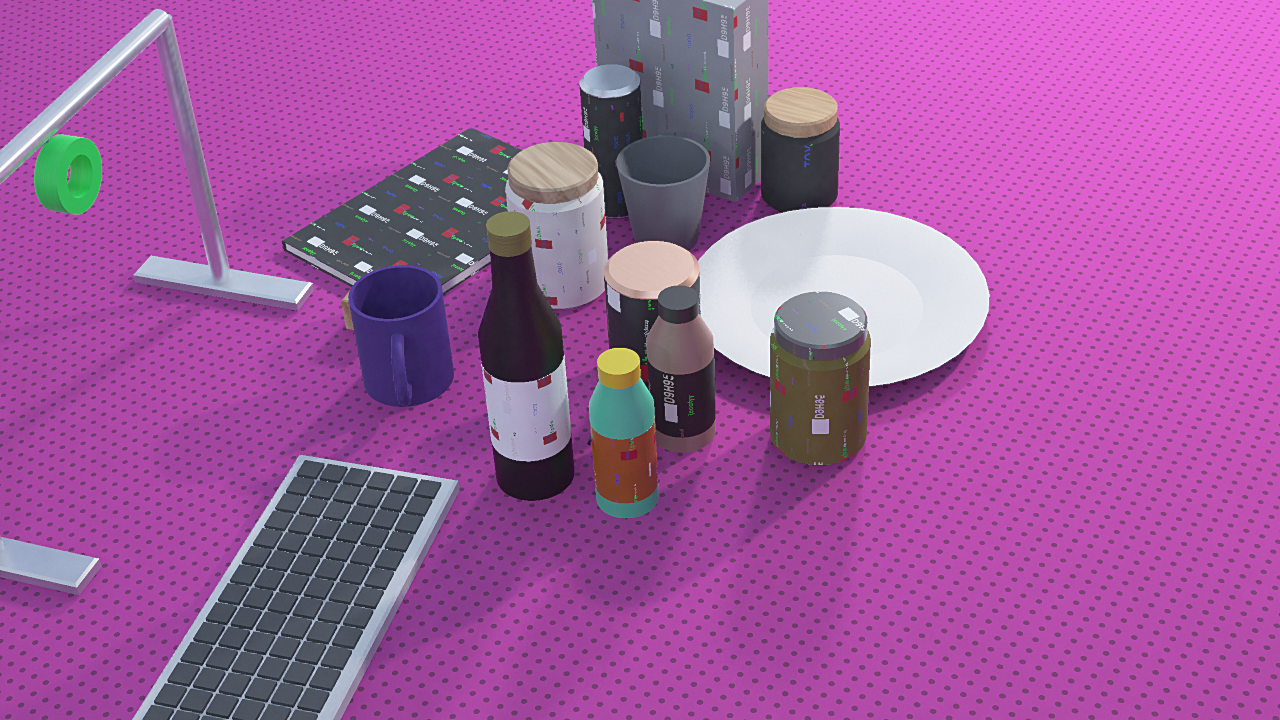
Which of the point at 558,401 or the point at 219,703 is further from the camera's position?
the point at 558,401

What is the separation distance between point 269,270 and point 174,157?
0.230m

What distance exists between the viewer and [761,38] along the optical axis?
1.589 metres

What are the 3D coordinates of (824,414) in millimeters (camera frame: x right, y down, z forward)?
(136, 40, 1332)

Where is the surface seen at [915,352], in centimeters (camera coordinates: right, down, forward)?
(22.1, -0.6, 145.6)

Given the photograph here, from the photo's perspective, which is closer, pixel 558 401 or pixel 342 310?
pixel 558 401

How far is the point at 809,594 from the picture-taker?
4.165 feet

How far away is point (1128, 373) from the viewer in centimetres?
144.1

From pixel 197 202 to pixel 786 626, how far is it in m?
0.630

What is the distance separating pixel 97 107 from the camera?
183.9 cm

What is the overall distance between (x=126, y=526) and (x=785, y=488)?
494 millimetres

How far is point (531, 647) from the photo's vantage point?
124.2 centimetres

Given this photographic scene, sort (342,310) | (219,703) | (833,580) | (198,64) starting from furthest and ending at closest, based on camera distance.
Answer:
(198,64)
(342,310)
(833,580)
(219,703)

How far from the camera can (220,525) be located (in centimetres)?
135.1

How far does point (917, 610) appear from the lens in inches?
49.33

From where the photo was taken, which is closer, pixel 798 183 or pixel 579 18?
pixel 798 183

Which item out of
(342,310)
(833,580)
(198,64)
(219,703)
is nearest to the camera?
(219,703)

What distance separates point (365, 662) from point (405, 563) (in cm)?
9.0

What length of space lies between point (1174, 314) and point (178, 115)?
32.74 inches

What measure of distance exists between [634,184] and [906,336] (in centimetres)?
26.5

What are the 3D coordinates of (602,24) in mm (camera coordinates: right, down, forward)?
(-34, -302, 1628)

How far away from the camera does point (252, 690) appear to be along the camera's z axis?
1.201 metres

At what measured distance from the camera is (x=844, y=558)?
50.99 inches
